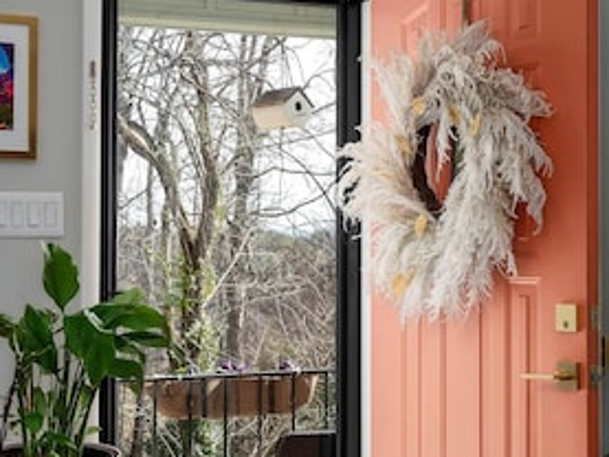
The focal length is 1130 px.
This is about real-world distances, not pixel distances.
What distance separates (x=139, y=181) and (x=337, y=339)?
0.88 metres

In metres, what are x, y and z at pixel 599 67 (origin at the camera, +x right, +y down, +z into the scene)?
(0.75, -0.41, 2.96)

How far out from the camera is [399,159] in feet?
10.6

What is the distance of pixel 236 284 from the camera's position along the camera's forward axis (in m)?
4.16

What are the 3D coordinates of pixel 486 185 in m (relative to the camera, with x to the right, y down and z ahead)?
(0.47, -0.11, 2.98)

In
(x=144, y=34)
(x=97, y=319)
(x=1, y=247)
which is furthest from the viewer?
(x=144, y=34)

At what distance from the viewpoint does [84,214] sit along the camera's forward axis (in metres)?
3.28

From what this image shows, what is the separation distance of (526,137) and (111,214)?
4.34ft

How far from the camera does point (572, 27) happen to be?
290 cm

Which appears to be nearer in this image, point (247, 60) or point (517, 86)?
point (517, 86)

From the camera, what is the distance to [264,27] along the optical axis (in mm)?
3841

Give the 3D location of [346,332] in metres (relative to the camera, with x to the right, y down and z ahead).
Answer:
(0.14, 0.36, 3.90)

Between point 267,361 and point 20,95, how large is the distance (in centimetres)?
150

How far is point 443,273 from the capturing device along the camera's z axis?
3097mm

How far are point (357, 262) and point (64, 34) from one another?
50.1 inches

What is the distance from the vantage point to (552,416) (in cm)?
293

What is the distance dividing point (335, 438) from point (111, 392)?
879 mm

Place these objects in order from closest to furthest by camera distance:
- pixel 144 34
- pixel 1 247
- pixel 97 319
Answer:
pixel 97 319
pixel 1 247
pixel 144 34

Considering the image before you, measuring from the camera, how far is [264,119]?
4.04 m

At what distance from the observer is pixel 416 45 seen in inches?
135

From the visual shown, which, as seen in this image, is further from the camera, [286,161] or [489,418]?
[286,161]

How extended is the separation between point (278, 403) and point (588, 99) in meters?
1.87
